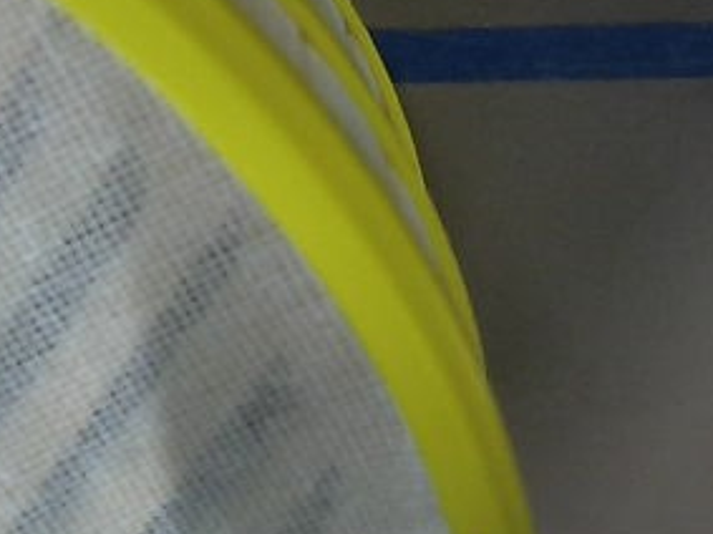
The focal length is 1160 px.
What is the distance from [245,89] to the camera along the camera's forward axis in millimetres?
109

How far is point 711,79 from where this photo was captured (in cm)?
21.3

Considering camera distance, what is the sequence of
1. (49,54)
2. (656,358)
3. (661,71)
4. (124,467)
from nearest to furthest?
1. (49,54)
2. (124,467)
3. (661,71)
4. (656,358)

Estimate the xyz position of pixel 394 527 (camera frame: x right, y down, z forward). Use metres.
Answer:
(0.005, 0.032, 0.143)

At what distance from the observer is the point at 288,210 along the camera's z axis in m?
0.112

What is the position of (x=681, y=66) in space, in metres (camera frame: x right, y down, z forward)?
(0.058, -0.036, 0.212)

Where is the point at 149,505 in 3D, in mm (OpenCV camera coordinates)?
(-27, 31, 153)

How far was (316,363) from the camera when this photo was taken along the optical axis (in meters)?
0.138

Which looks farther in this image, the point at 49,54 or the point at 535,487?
the point at 535,487

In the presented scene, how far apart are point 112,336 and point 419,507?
0.043 metres

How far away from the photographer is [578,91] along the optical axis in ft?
0.699

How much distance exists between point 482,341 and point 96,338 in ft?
0.345

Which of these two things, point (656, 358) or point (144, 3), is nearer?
point (144, 3)

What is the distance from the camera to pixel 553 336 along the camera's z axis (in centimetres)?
23.2

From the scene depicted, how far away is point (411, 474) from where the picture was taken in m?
0.138

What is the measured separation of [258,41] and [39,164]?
36 millimetres

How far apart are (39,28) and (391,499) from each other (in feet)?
0.224

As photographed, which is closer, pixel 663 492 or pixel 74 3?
pixel 74 3

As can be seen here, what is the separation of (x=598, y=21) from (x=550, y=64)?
0.036ft

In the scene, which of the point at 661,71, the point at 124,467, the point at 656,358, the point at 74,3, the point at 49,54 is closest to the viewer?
the point at 74,3

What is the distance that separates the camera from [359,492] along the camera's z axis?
0.143 metres

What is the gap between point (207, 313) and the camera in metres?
0.140
